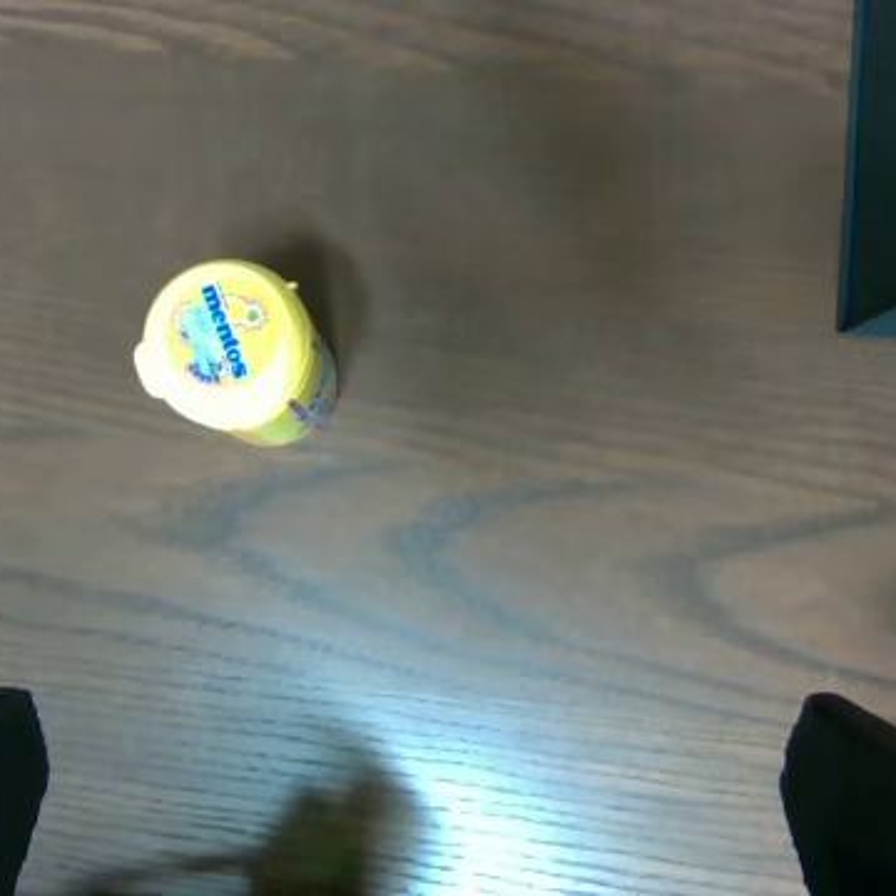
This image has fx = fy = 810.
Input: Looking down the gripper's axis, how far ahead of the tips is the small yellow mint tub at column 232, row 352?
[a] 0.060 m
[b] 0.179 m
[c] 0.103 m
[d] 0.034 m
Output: b
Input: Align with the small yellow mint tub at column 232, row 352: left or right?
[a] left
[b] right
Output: a
